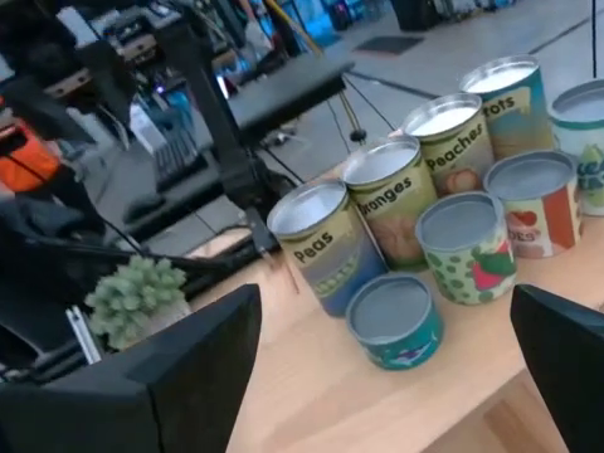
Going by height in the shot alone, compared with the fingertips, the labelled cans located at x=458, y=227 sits higher.
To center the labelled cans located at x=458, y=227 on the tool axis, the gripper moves 6.4 cm right and 4.5 cm down.
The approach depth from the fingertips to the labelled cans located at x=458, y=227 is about 17.7 cm.
